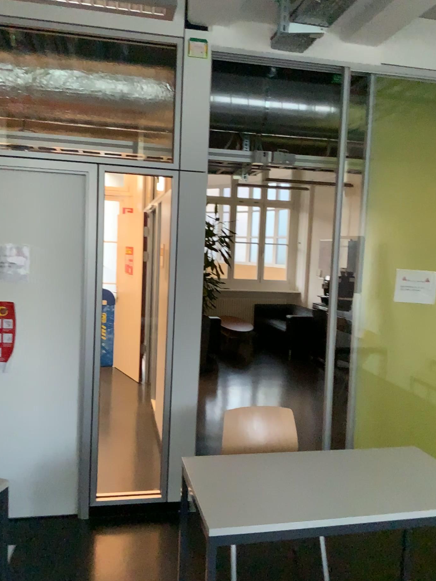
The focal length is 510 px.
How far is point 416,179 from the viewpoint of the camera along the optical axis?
346 centimetres

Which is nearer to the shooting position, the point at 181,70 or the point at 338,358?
the point at 181,70

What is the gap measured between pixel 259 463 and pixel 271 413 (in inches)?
22.3

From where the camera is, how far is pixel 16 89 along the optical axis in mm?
3125

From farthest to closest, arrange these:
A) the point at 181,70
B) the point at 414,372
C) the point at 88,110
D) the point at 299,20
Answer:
the point at 414,372, the point at 88,110, the point at 181,70, the point at 299,20

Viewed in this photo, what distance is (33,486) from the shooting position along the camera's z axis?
3.09m

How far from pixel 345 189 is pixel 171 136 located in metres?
1.19

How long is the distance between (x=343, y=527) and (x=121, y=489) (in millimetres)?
1984

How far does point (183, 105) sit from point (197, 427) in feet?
7.93

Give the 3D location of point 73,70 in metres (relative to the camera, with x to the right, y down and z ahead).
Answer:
(-0.89, -1.36, 3.10)

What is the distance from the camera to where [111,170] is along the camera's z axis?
3.02 m

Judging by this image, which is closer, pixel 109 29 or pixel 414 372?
pixel 109 29

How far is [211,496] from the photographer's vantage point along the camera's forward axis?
1964 millimetres

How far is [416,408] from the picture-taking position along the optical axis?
3.62m

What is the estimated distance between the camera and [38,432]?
3075 millimetres

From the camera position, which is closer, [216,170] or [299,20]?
[299,20]

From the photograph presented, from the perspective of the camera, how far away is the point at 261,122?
11.7ft

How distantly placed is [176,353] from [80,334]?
59 cm

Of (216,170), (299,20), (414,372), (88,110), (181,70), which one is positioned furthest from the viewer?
(216,170)

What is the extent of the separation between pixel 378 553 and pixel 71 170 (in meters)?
2.78

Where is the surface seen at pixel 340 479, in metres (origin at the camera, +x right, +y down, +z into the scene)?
(0.52, 0.80, 2.15)

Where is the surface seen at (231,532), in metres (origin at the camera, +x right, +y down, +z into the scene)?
(0.04, 0.84, 1.77)

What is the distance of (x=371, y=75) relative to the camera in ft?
10.8
